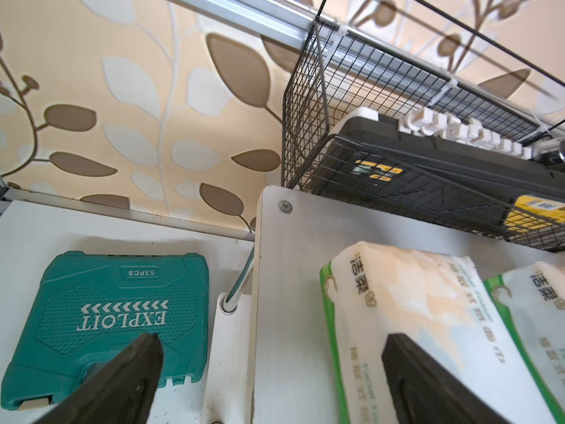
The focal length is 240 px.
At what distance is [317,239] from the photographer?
18.6cm

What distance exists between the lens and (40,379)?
0.289m

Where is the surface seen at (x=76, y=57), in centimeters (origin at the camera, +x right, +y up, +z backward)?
(-25.1, 17.7, -27.9)

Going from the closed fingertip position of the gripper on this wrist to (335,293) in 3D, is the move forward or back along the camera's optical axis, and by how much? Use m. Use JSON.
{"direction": "forward", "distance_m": 0.047}

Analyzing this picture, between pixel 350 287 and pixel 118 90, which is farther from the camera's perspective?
pixel 118 90

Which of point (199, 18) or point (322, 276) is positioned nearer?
point (322, 276)

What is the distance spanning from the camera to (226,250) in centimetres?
52.8

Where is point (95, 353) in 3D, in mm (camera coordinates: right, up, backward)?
(-262, -185, -321)

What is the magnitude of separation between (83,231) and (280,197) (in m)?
0.458

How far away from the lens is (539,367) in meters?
0.174

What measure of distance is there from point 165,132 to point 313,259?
0.317 metres

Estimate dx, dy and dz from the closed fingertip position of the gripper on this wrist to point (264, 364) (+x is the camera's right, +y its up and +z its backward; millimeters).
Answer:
(-6, -27, -33)

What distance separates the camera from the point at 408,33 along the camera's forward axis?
0.890ft

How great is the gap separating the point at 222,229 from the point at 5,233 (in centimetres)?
38.0

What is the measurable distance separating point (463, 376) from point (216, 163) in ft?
1.295

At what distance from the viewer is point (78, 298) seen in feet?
1.132

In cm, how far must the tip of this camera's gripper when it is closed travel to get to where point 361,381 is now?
5.1

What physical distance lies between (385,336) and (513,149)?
8.33 inches

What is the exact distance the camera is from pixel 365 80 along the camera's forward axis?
289mm

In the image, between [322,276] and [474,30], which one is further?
[474,30]

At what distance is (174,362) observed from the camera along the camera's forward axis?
1.130 feet

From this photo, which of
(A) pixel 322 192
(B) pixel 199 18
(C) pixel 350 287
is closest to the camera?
(C) pixel 350 287

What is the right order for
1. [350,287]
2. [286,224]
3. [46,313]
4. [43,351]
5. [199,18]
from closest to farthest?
[350,287] → [286,224] → [199,18] → [43,351] → [46,313]

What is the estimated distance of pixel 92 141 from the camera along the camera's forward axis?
37.2cm

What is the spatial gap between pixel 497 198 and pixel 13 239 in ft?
2.251

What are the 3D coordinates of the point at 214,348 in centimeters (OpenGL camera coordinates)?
(-10.7, -19.9, -36.6)

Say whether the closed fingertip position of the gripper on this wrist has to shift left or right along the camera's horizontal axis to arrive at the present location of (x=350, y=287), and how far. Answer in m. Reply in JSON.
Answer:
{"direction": "right", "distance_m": 0.041}
